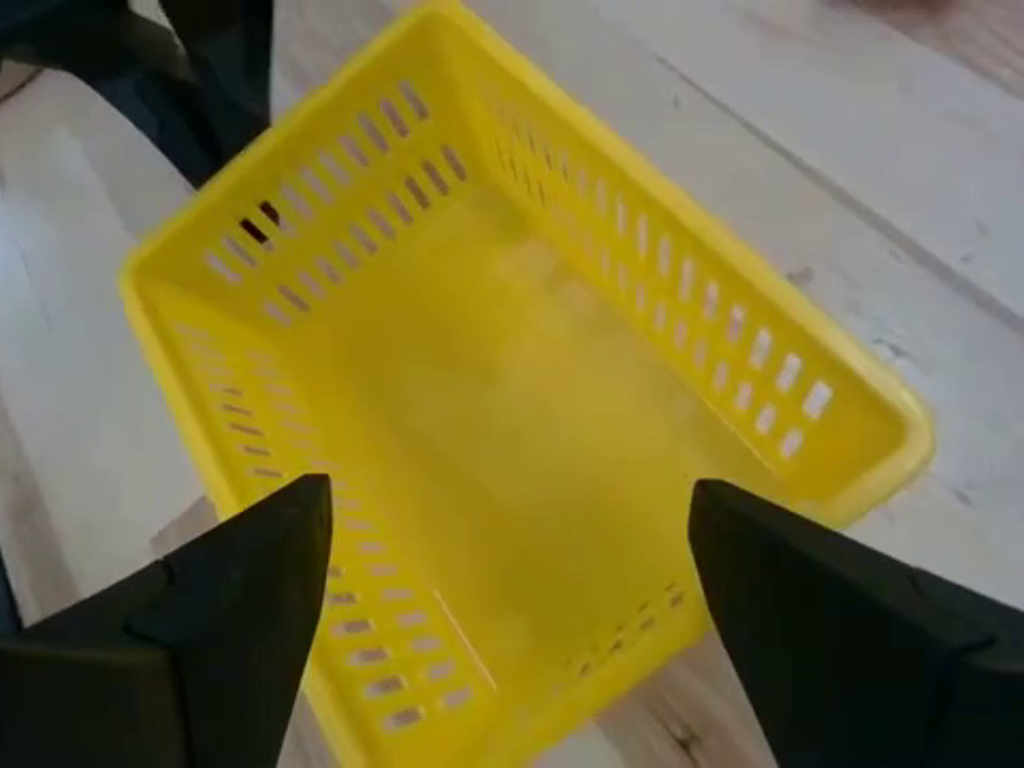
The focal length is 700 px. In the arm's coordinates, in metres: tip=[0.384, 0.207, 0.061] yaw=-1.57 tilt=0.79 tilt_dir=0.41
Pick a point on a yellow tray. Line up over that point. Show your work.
Yellow tray: pixel (455, 321)
Spot straight below the gripper: (599, 555)
Gap right in the picture ≈ -0.038 m
Gap up in the picture ≈ 0.070 m
Picture right, in the arm's axes = (cos(yaw), sin(yaw)) = (cos(-1.57), sin(-1.57)) = (0.001, -1.000)
Picture up, in the arm's axes = (-sin(yaw), cos(yaw)) = (1.000, 0.001)
Move = gap right × picture right + gap up × picture up = -0.038 × (0.001, -1.000) + 0.070 × (1.000, 0.001) = (0.070, 0.038) m
Target = tip + move = (0.384, 0.207) + (0.070, 0.038) = (0.454, 0.245) m
Length of the move = √(0.070² + 0.038²) = 0.080 m
Already lined up (within 0.02 m)? 0.080 ≥ 0.02, so no
